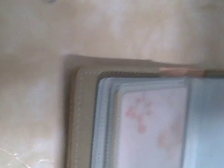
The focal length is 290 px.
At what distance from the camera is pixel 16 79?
4.99 inches

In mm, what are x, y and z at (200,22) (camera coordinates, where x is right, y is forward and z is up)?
(59, 199, 41)

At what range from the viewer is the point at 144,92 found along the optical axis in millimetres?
159

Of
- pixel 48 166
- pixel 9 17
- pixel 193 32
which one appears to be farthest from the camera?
pixel 193 32

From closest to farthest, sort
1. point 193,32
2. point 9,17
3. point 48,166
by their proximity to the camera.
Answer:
point 9,17
point 48,166
point 193,32

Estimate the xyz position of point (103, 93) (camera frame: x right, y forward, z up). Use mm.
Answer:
(-5, 144, -5)

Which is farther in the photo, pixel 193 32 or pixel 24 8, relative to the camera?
pixel 193 32

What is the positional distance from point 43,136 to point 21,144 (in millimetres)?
11

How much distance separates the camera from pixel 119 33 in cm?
15.8

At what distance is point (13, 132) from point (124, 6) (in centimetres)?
8.7

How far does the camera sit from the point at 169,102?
0.565 ft

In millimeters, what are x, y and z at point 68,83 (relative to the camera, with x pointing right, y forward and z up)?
(-21, 144, 0)

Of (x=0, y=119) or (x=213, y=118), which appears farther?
(x=213, y=118)

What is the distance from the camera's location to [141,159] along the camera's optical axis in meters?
0.165

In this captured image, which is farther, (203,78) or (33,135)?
(203,78)

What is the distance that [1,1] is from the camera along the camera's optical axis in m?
0.118

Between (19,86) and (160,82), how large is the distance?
0.078 m

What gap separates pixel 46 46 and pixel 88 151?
0.183 feet

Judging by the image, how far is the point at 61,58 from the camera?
0.139 meters

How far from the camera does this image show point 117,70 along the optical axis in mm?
158

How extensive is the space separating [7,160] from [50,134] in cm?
2.3

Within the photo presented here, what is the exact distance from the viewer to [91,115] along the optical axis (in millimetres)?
144
